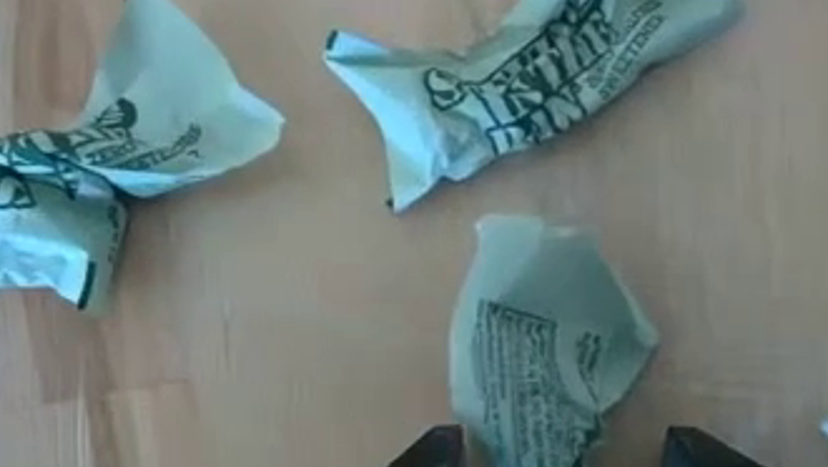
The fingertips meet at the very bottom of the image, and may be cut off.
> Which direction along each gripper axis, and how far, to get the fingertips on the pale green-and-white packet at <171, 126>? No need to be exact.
Left: 5 centimetres, up: 4 centimetres, forward: 2 centimetres
